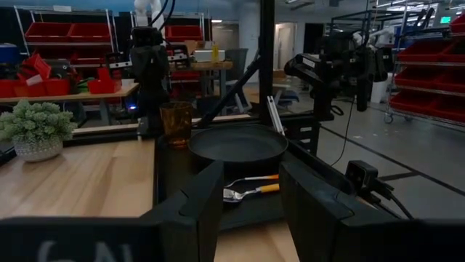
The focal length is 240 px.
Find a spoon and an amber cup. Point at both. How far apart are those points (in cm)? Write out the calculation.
Spoon: pixel (233, 196), depth ≈ 42.1 cm
Amber cup: pixel (175, 110), depth ≈ 62.7 cm
Offset across the image ≈ 23.4 cm
Depth offset = 62.7 - 42.1 = 20.6 cm
Total distance = sqrt(offset across the image^2 + depth offset^2) = sqrt(23.4^2 + 20.6^2) = 31.2 cm
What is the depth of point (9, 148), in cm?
60.6
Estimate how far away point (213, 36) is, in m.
4.841
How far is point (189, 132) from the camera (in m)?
0.682
